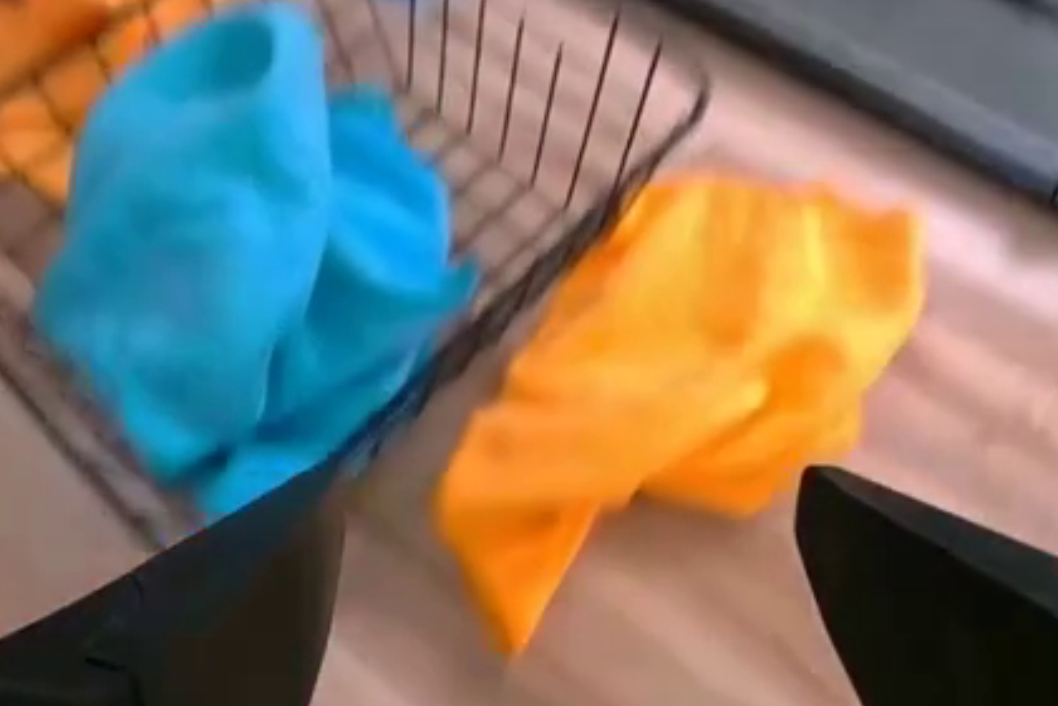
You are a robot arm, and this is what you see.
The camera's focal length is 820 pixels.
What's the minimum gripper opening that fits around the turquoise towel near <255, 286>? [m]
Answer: About 0.189 m
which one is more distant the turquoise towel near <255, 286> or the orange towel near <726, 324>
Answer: The orange towel
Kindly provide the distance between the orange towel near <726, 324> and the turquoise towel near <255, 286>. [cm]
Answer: About 23.2 cm
